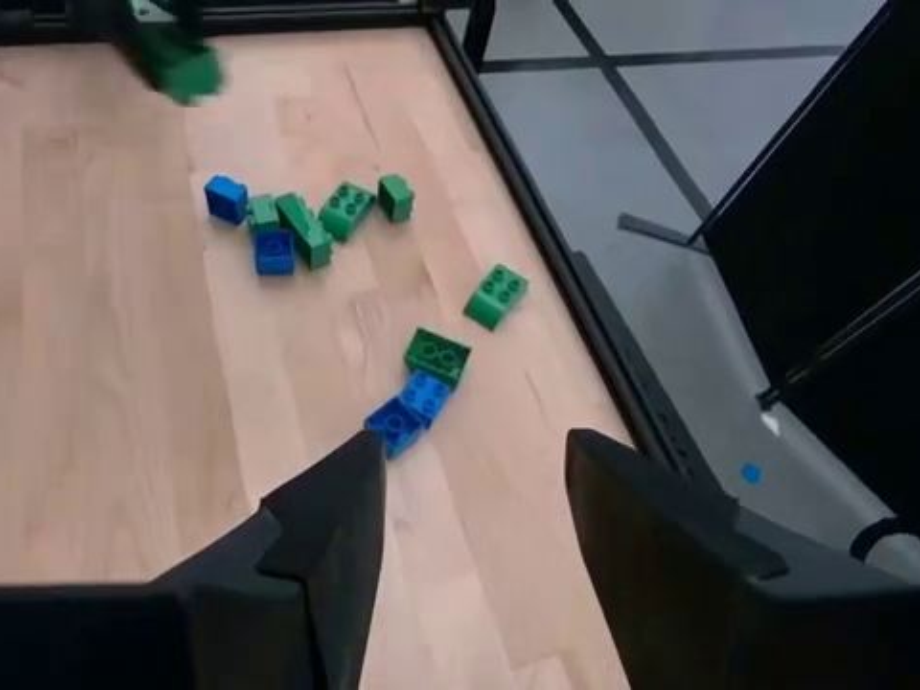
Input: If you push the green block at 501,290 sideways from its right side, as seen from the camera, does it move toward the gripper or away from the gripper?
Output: toward the gripper
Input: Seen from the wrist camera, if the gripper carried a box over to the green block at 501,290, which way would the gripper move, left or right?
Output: right
